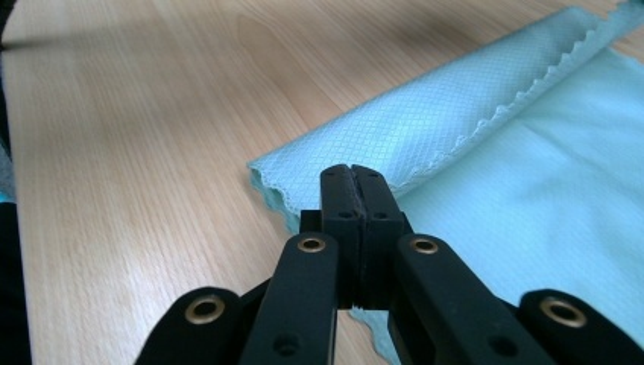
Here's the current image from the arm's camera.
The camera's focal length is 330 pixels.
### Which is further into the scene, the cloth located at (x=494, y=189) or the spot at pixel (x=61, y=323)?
cloth located at (x=494, y=189)

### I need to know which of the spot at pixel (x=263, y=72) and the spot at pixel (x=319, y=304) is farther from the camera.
spot at pixel (x=263, y=72)

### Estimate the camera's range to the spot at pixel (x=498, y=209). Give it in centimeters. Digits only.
14.6

